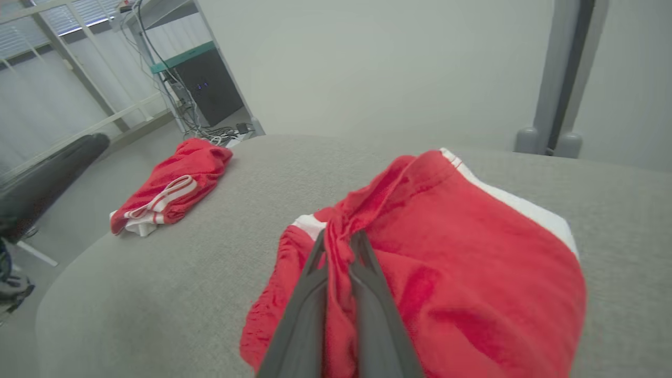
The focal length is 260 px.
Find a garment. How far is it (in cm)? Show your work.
Location: (185, 175)
Edges: (128, 230), (217, 146)
Size in pixels = √((217 - 128)² + (230 - 146)²) = 122 px
Real size ≈ 17.6 cm
Depth = focal length · real size / size in pixels = 260 · 17.6 / 122 = 37.5 cm
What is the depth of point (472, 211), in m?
0.15
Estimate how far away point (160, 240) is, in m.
0.34
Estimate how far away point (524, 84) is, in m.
0.49
